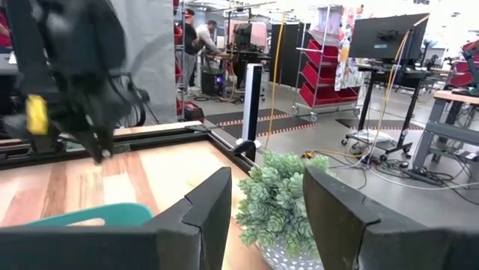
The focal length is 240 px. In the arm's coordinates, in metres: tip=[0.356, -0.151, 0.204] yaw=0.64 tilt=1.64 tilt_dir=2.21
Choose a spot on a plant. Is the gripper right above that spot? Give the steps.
Plant: at (272, 214)
Going straight down, the gripper lands: below the image
Offset right in the image ≈ 0.028 m
Offset up in the image ≈ 0.128 m
Image right, in the arm's axes = (cos(yaw), sin(yaw)) = (cos(0.64), sin(0.64)) = (0.802, 0.597)
Image up, in the arm's axes = (-sin(yaw), cos(yaw)) = (-0.597, 0.802)
Move = offset right × image right + offset up × image up = 0.028 × (0.802, 0.597) + 0.128 × (-0.597, 0.802) = (-0.054, 0.119) m
Target = tip + move = (0.356, -0.151) + (-0.054, 0.119) = (0.302, -0.032) m
Length of the move = √((-0.054)² + 0.119²) = 0.131 m
Lined up (within 0.02 m)? 0.131 ≥ 0.02, so no
